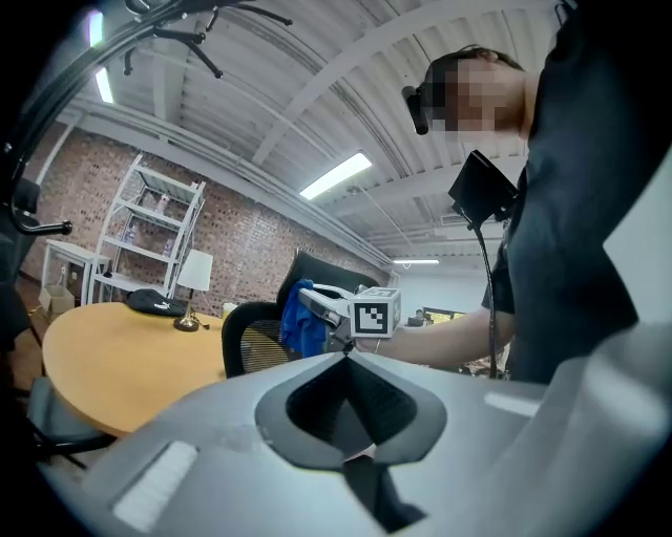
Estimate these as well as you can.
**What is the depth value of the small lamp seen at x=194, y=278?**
It's roughly 22.3 inches from the lens.

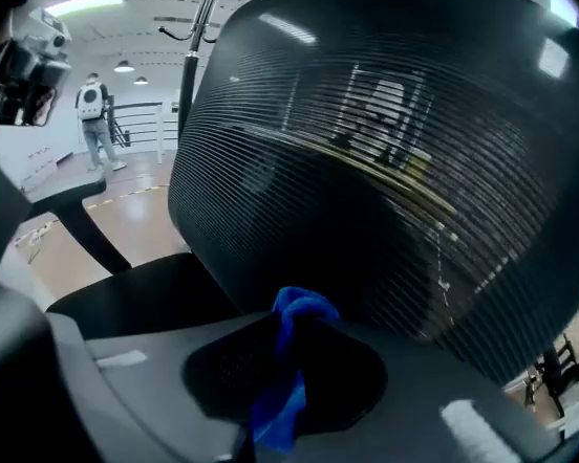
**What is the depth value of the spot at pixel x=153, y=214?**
It's roughly 42.0 inches from the lens.

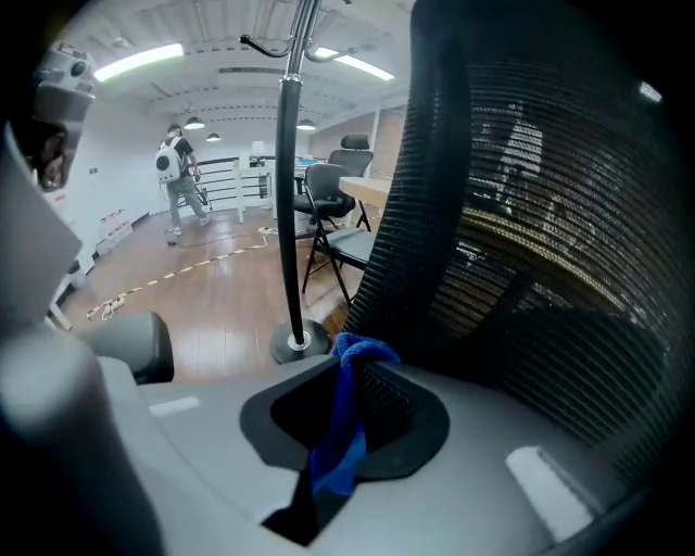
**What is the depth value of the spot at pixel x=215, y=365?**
It's roughly 23.1 inches from the lens.

